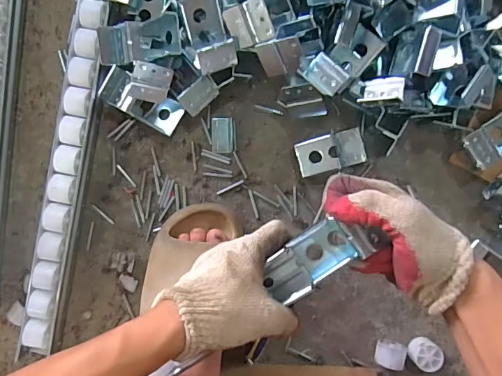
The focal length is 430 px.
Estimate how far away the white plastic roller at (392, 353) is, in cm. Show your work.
Opposite edges: (373, 355), (407, 355)
Physical size ≈ 4.1 cm
Size in the image = 407 − 373 = 34 px
Depth = focal length × physical size / size in the image = 430 × 4.1 / 34 = 51.9 cm
